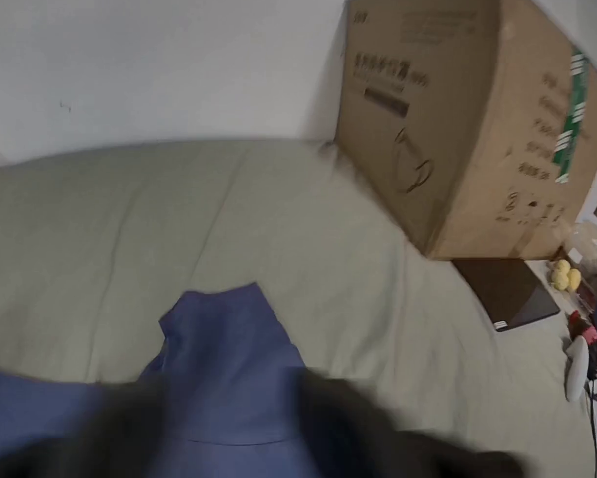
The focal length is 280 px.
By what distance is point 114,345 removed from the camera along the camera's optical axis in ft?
0.818

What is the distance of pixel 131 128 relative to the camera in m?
0.743

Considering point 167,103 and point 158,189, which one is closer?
point 158,189

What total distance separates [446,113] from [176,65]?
72.2 cm

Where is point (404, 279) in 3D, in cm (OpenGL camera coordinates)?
(16.9, -6.0, -42.1)

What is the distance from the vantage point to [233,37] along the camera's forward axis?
661mm

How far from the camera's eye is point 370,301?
0.373m

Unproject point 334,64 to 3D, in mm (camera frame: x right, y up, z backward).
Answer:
(139, 544, -775)

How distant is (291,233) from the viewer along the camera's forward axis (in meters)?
0.465

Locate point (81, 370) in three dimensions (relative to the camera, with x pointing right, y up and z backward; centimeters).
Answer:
(-22.9, -14.6, -21.4)

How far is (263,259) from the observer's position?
404 millimetres

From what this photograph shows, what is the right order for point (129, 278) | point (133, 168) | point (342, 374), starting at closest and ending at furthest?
point (342, 374)
point (129, 278)
point (133, 168)

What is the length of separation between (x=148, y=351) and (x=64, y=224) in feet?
1.142

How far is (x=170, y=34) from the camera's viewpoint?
0.603 meters

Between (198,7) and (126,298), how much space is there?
792 millimetres

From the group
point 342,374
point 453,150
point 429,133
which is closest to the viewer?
point 342,374

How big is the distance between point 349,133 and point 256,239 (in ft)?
1.711

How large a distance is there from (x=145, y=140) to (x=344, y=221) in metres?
0.696

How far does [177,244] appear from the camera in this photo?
0.400m

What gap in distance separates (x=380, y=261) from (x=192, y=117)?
27.74 inches

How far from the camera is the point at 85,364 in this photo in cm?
22.1

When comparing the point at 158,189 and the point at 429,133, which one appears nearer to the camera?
the point at 429,133
